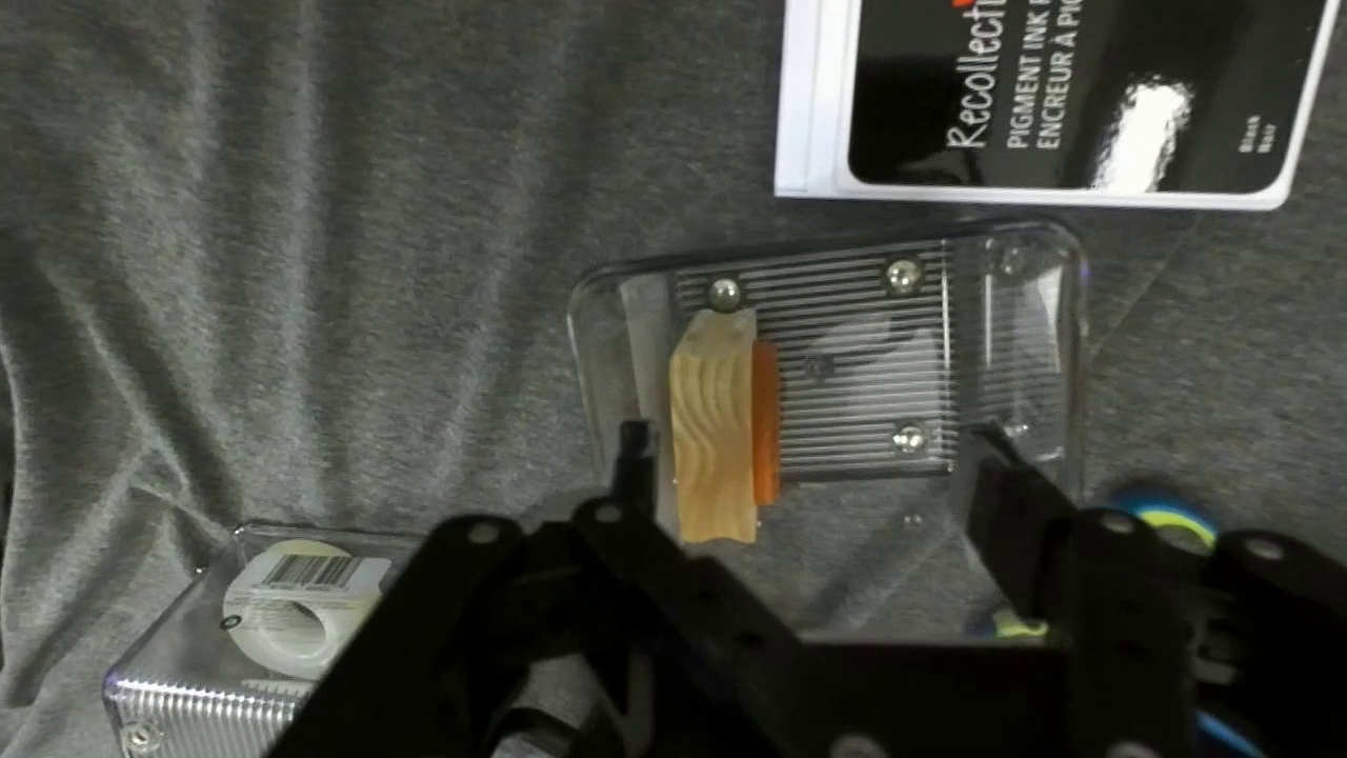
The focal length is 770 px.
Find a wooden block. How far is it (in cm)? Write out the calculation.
Location: (716, 433)
Endpoints: (672, 428), (779, 423)
Apparent size = sqrt((779 - 672)^2 + (428 - 423)^2) = 107 px
Physical size ≈ 2.8 cm
Depth = focal length * physical size / apparent size = 770 * 2.8 / 107 = 20.1 cm
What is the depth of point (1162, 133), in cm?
19.3
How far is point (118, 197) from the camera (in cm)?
25.5
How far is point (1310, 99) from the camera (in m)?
0.188
